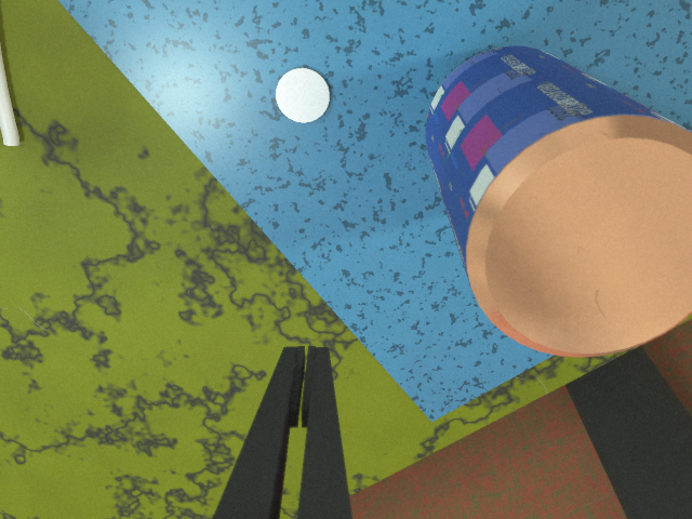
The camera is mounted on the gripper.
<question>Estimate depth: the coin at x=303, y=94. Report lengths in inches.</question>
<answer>About 10.0 in</answer>
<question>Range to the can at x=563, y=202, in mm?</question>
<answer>About 145 mm</answer>
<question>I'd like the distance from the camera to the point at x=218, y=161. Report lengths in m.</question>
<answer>About 0.269 m</answer>
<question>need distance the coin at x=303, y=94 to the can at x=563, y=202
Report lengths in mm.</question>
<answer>About 140 mm</answer>
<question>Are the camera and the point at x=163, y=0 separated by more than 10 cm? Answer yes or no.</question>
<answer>Yes</answer>
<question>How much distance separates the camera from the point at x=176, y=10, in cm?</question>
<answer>About 24.2 cm</answer>
